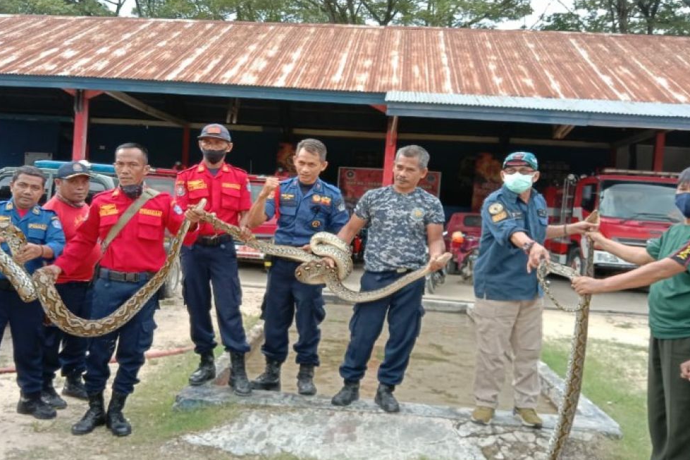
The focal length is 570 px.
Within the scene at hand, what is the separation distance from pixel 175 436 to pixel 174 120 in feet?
44.0

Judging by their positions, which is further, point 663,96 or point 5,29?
point 5,29

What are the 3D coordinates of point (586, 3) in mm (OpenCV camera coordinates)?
(12073, -11323, 29267)

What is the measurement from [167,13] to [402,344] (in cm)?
2975

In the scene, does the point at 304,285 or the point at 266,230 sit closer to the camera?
the point at 304,285

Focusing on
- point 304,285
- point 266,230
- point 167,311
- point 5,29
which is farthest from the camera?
point 5,29

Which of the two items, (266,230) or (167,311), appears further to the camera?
(266,230)

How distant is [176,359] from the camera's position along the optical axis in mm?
5658

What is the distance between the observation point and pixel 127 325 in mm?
3761

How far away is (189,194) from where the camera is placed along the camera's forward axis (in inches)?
167

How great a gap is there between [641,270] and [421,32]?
15677mm

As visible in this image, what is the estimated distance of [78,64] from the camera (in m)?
12.2

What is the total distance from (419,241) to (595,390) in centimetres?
268

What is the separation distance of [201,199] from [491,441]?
8.75ft

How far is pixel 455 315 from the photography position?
356 inches

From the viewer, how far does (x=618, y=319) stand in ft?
31.6

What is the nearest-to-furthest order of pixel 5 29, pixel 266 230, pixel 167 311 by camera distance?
pixel 167 311, pixel 266 230, pixel 5 29

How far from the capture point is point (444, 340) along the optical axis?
7331 mm

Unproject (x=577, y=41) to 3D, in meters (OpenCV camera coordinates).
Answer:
(6.72, -5.45, 16.89)

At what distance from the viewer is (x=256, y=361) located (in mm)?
5903

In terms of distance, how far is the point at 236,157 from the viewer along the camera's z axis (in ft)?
55.7

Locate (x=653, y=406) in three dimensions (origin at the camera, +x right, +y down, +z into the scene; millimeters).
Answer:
(1830, 1048, 3433)

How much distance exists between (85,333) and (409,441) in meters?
2.28
